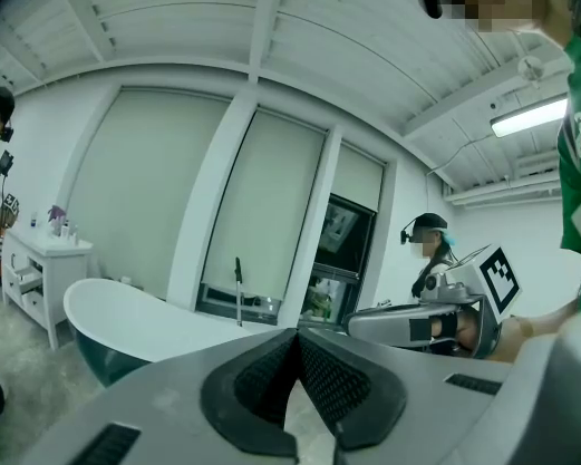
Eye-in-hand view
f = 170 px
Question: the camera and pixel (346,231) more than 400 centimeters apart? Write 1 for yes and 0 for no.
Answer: 0

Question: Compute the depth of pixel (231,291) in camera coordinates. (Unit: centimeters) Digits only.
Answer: 144.1

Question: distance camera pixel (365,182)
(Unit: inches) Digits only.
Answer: 71.9

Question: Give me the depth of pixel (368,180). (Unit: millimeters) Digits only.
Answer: 1840

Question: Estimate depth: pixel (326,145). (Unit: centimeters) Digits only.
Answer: 164.5

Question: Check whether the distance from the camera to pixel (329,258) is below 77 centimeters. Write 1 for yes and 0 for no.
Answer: 0

